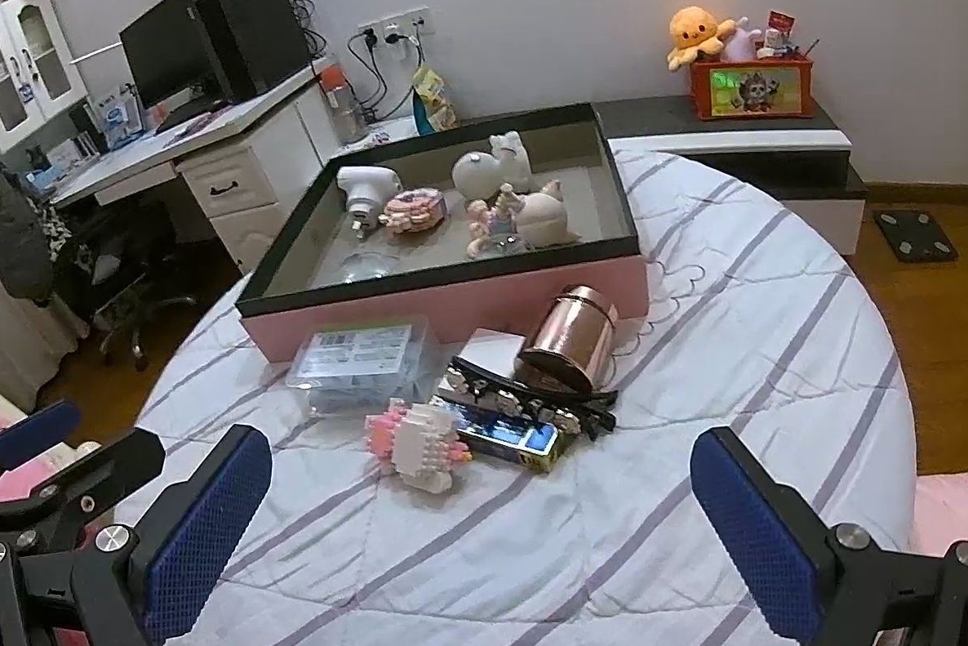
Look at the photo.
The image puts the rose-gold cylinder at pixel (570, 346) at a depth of 25.6 cm.
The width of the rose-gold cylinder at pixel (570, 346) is 4.2 cm.
